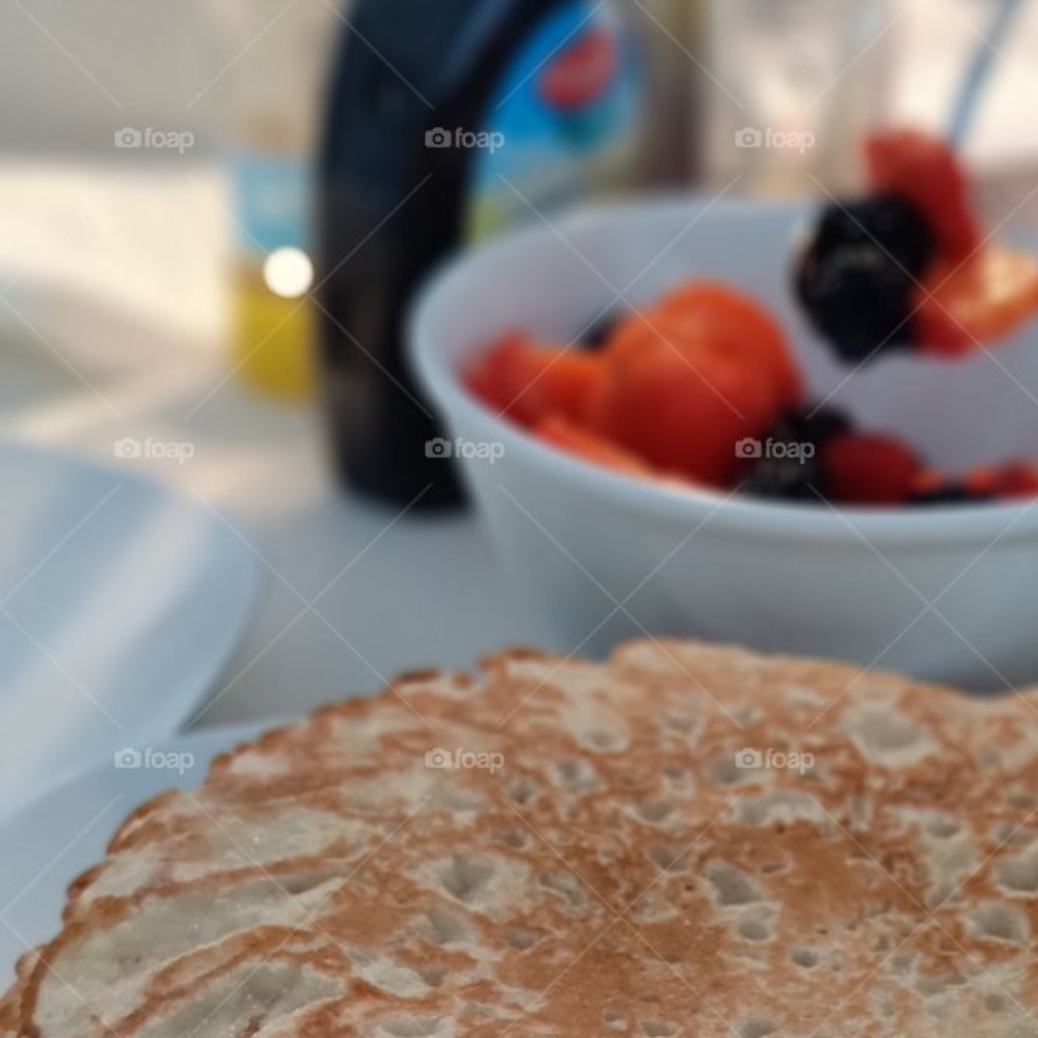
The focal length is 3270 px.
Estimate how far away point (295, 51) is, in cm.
69.1
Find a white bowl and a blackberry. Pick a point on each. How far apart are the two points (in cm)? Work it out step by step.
White bowl: at (815, 550), depth ~ 53.9 cm
Blackberry: at (865, 273), depth ~ 57.8 cm
Offset in the image plane ~ 5.5 cm
Depth offset = 57.8 - 53.9 = 3.9 cm
Distance = sqrt(offset in the image plane**2 + depth offset**2) = sqrt(5.5**2 + 3.9**2) = 6.7 cm
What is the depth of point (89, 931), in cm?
44.2
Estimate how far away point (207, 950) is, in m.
0.438
